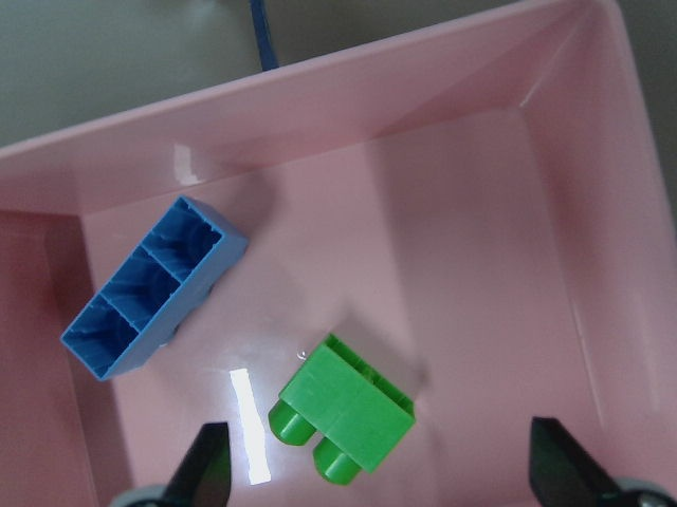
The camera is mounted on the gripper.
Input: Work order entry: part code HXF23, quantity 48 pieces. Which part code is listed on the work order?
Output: The part code listed is HXF23.
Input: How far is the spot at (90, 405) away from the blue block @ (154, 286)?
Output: 9.7 cm.
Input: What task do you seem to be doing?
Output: Picking toy blocks from a bin
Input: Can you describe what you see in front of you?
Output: I'm looking down into a pink plastic bin that holds two toy building blocks, one blue and one green. The blue block lies on its side with its hollow underside showing, and the green one lies on its side with its studs pointing toward the bottom of the picture. The dark tips of my gripper show at the bottom edge, and a grey surface is visible beyond the bin.
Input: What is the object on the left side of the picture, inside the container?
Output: A blue toy building block
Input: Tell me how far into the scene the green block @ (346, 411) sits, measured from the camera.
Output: 26.1 cm.
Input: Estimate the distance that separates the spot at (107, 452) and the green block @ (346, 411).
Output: 16.3 cm.
